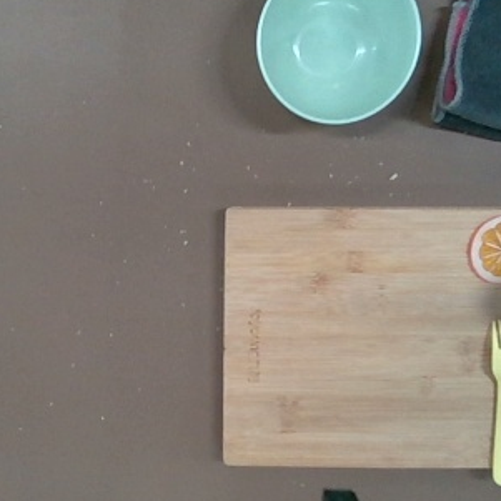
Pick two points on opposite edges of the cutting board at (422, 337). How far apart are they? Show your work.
Real size ≈ 23.6 cm
Endpoints: (422, 208), (422, 466)
Size in pixels = 466 - 208 = 258 px
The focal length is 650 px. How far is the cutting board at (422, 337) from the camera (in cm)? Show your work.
Distance = focal length · real size / size in pixels = 650 · 23.6 / 258 = 59.5 cm
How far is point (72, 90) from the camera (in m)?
0.54
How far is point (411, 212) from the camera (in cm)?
53.4
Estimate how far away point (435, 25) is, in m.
0.51
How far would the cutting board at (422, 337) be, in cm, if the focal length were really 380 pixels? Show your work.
Distance = focal length · real size / size in pixels = 380 · 23.6 / 258 = 34.8 cm
